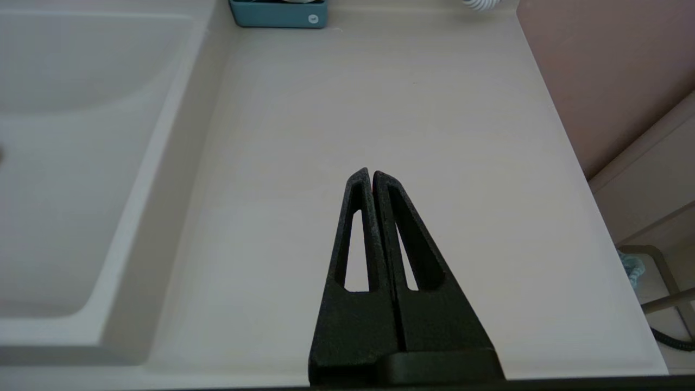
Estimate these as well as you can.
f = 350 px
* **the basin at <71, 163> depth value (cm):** 39.5
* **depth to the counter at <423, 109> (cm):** 36.9
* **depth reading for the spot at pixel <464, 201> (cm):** 31.8
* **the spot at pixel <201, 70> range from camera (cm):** 34.2
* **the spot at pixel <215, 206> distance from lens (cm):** 31.2
